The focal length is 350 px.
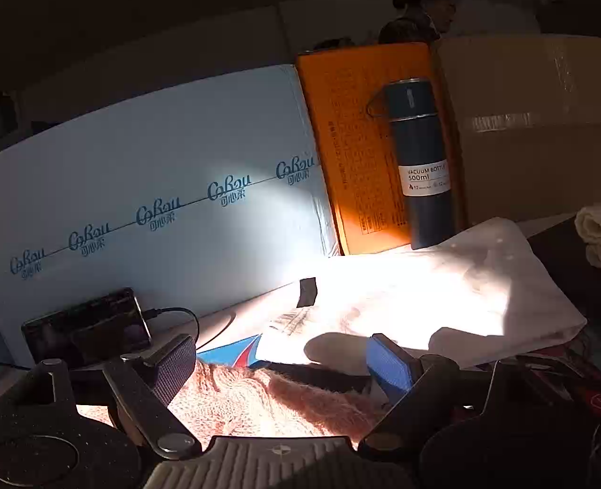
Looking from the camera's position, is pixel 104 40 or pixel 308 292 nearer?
pixel 308 292

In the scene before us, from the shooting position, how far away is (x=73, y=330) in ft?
1.10

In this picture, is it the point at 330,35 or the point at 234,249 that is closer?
the point at 234,249

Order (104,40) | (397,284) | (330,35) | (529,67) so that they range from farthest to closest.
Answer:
(330,35) > (104,40) > (529,67) > (397,284)

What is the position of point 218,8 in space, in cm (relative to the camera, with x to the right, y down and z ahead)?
(-82.9, -254.5, 311.4)

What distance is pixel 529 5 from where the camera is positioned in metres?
3.50

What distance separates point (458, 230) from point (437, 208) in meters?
0.05

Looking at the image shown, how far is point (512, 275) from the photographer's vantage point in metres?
0.25

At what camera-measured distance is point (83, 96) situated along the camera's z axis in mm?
3137

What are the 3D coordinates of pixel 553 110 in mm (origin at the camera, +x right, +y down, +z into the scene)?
(369, -195, 387)

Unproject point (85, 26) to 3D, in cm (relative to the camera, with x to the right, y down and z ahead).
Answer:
(-195.7, -207.1, 237.9)

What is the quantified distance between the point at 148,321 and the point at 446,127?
462mm

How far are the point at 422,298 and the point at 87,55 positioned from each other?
424.4 centimetres

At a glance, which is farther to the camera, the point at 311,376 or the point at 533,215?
the point at 533,215

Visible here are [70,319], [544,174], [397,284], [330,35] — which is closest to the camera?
[397,284]

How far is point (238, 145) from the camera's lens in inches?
15.62

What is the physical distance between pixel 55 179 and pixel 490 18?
534.6 cm

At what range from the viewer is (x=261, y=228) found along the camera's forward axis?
42.2 cm

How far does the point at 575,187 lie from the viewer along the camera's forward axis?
0.41m

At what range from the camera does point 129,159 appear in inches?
13.77

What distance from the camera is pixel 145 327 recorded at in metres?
0.36

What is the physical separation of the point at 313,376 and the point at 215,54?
398.7 cm

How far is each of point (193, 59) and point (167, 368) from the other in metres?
4.02
